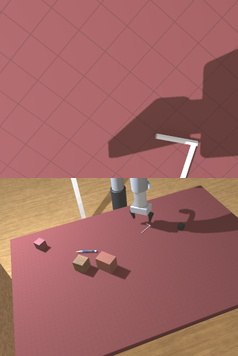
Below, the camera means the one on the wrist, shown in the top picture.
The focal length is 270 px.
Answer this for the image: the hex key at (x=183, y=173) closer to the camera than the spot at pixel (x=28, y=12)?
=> no
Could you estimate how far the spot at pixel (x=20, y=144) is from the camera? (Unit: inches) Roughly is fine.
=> The camera is 6 inches from the spot at pixel (x=20, y=144).
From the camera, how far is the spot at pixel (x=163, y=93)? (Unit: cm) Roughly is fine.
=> 15 centimetres, roughly.
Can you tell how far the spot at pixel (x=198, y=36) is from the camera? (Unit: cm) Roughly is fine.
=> About 14 centimetres from the camera.
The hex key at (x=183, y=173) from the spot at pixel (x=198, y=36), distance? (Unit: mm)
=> That's roughly 81 millimetres.
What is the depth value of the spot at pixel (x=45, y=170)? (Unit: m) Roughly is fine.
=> 0.16 metres.
